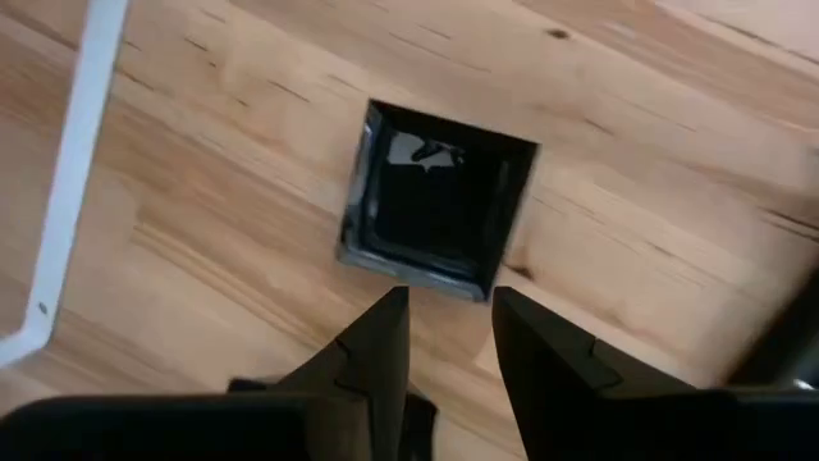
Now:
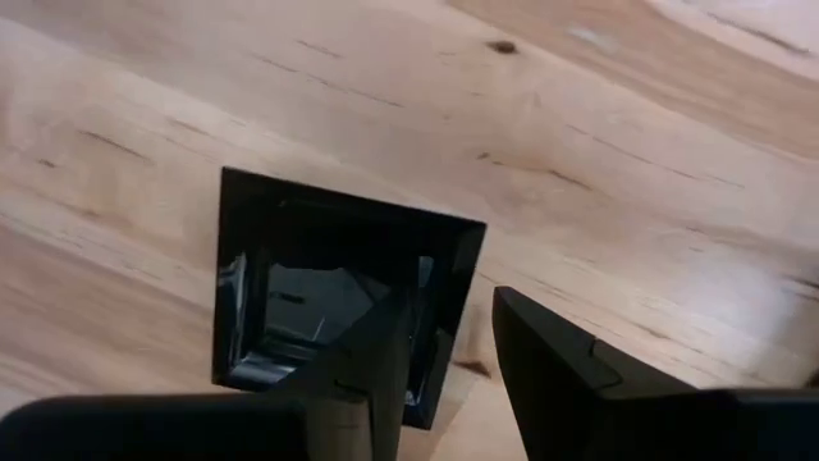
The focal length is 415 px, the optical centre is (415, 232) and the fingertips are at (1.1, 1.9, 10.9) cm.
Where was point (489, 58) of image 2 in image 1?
[548, 41]
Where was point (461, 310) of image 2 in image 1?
[511, 225]
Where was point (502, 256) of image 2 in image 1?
[550, 184]
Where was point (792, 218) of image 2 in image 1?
[768, 162]
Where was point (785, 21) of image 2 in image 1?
[753, 20]
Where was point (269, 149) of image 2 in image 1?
[393, 97]
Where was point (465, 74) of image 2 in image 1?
[530, 52]
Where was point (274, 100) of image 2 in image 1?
[401, 64]
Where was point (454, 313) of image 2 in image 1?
[507, 225]
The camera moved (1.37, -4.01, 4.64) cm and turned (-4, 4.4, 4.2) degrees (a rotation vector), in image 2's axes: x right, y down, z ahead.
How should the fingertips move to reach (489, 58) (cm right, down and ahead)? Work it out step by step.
Match in image 1: (548, 41)
Lens distortion: small
With the camera's turn undone = (548, 41) rotated by (4, -4.4, -4.2) degrees = (502, 1)
Disparity in y = 1 − 58 = -57 px
Pixels from centre = 1 − 232 = -231 px
Depth = (focal length × move down − pixels from centre × move ahead) / disparity = (415 × (-4.01) − (-231) × 4.64) / (-57) = (-1664.15 − (-1071.84)) / (-57) = -592.31 / (-57) = 10.4 cm
Right of the camera = (x − centre x) × depth / focal length = (489 − 415) × 10.4 / 415 = 1.9 cm
Down from the camera = (y − centre y) × depth / focal length = (58 − 232) × 10.4 / 415 = -4.4 cm
Offset = (right, down, depth) − fingertips = (1.9, -4.4, 10.4) − (1.1, 1.9, 10.9) = (0.8, -6.3, -0.5) cm
Would the fingertips close on that exact spot? no
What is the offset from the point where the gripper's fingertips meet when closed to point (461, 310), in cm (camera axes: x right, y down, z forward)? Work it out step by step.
Match in image 1: (511, 225)
Lens distortion: small
With the camera's turn undone = (511, 225) rotated by (4, -4.4, -4.2) degrees = (476, 190)
Disparity in y = 190 − 310 = -120 px
Pixels from centre = 190 − 232 = -42 px
Depth = (focal length × move down − pixels from centre × move ahead) / disparity = (415 × (-4.01) − (-42) × 4.64) / (-120) = (-1664.15 − (-194.88)) / (-120) = -1469.27 / (-120) = 12.2 cm
Right of the camera = (x − centre x) × depth / focal length = (461 − 415) × 12.2 / 415 = 1.4 cm
Down from the camera = (y − centre y) × depth / focal length = (310 − 232) × 12.2 / 415 = 2.3 cm
Offset = (right, down, depth) − fingertips = (1.4, 2.3, 12.2) − (1.1, 1.9, 10.9) = (0.3, 0.4, 1.3) cm
Would the fingertips close on that exact spot? maybe
